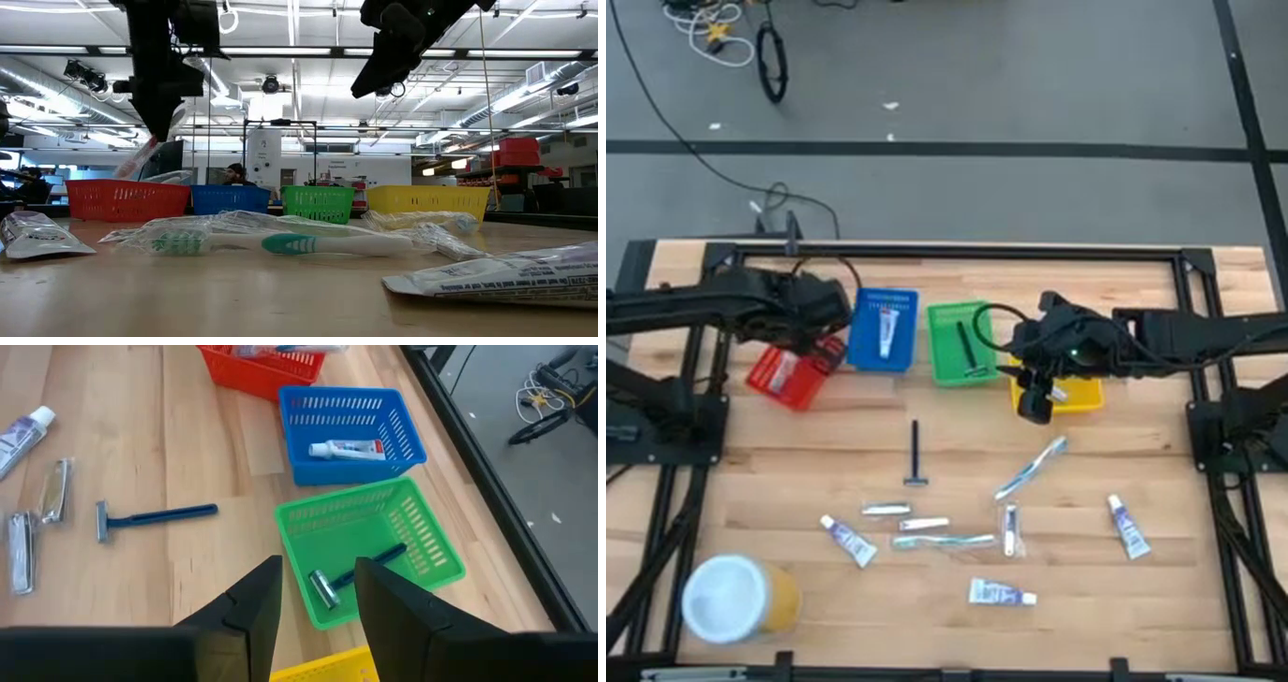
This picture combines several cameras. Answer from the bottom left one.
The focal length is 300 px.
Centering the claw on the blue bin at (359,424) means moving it 7.5 centimetres right and 2.8 centimetres up.
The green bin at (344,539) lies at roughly 32.9 centimetres from the camera.
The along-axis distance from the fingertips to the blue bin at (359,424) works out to 32.9 centimetres.
